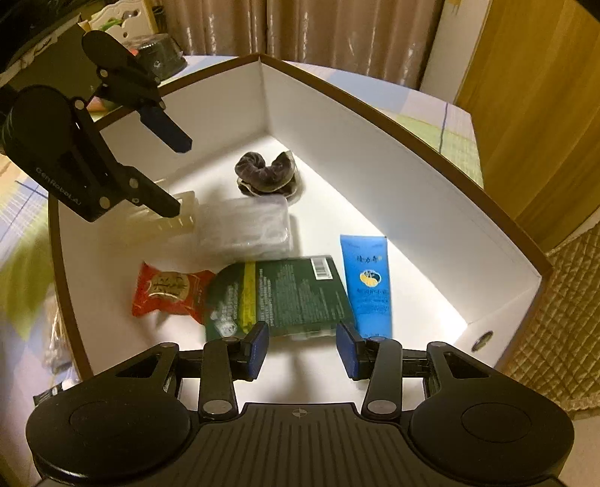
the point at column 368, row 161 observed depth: 0.224 metres
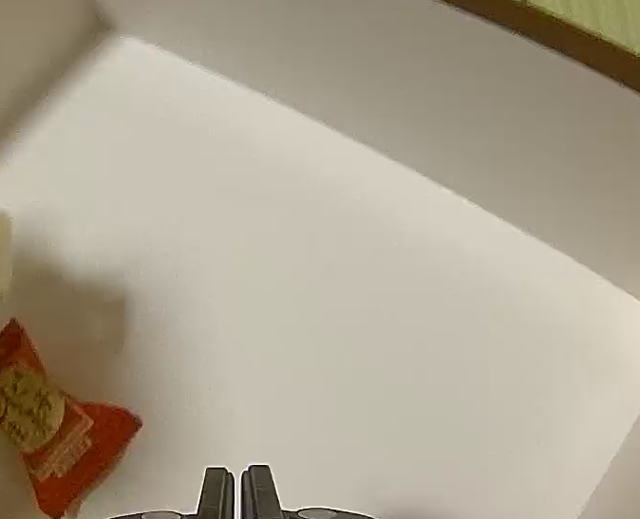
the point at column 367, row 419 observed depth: 0.256 metres
